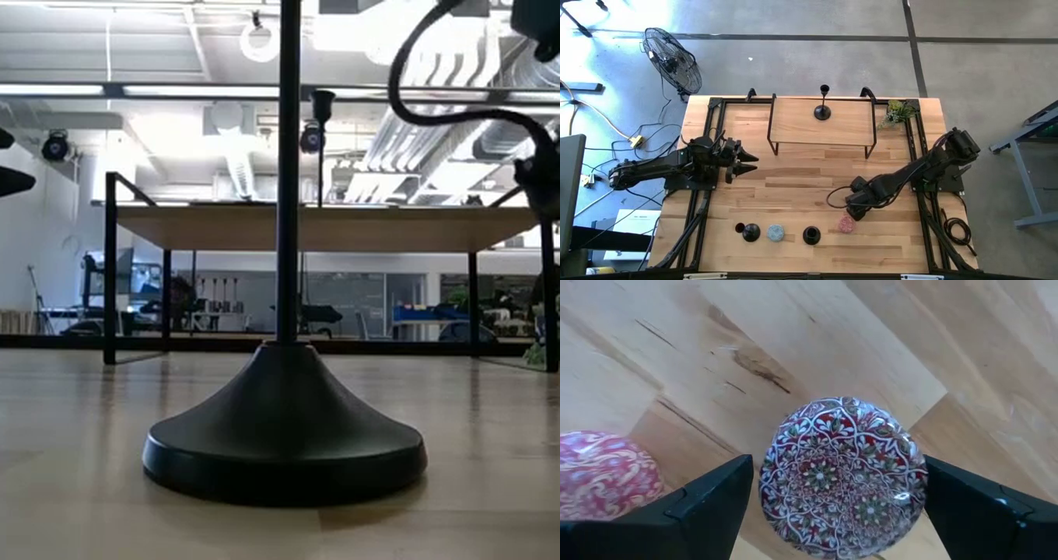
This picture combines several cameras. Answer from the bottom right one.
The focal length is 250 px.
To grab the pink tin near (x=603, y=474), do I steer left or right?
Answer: left
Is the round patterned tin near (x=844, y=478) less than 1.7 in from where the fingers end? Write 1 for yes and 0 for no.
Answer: 1
